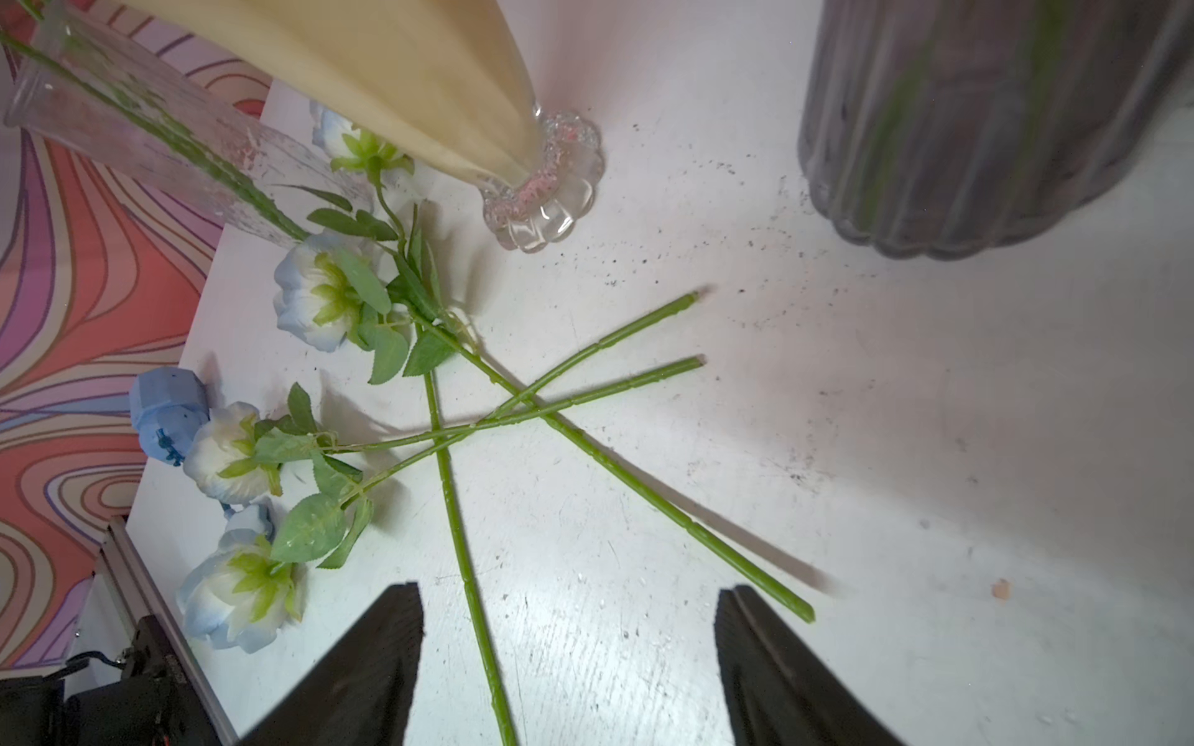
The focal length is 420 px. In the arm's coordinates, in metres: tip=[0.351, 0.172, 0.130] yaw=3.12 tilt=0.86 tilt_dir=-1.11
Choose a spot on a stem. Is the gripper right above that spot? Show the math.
Stem: pixel (499, 700)
Going straight down, the gripper lands at: (700, 551)
Error right in the picture ≈ -0.118 m
Error up in the picture ≈ -0.080 m
Picture right, in the arm's axes = (cos(yaw), sin(yaw)) = (cos(3.12), sin(3.12)) = (-1.000, 0.022)
Picture up, in the arm's axes = (-sin(yaw), cos(yaw)) = (-0.022, -1.000)
Move = error right * picture right + error up * picture up = -0.118 * (-1.000, 0.022) + (-0.080) * (-0.022, -1.000) = (0.120, 0.077) m
Goal = tip + move = (0.351, 0.172) + (0.120, 0.077) = (0.471, 0.249) m
Length of the move = sqrt(0.120^2 + 0.077^2) = 0.143 m
Lined up (within 0.02 m)? 0.143 >= 0.02, so no
